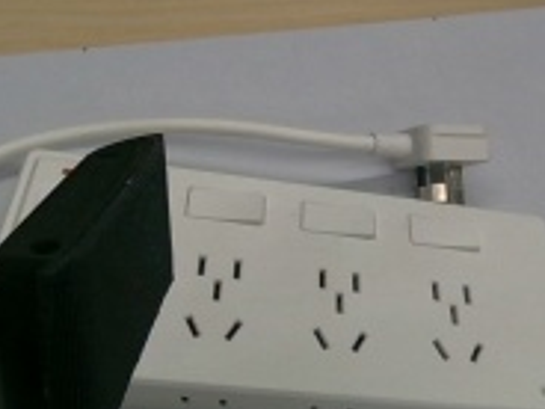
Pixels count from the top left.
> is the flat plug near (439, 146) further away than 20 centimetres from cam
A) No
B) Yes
B
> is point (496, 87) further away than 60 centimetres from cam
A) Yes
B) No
B
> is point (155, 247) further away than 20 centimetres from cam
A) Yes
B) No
B
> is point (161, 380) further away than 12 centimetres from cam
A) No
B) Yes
B
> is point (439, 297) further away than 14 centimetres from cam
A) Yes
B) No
A
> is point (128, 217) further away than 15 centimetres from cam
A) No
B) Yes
A
